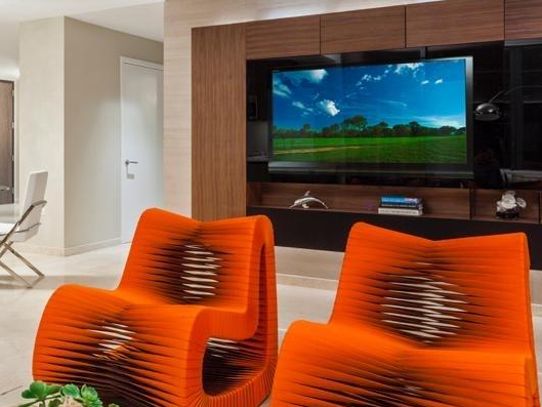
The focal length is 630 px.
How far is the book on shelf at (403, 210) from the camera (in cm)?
438.3
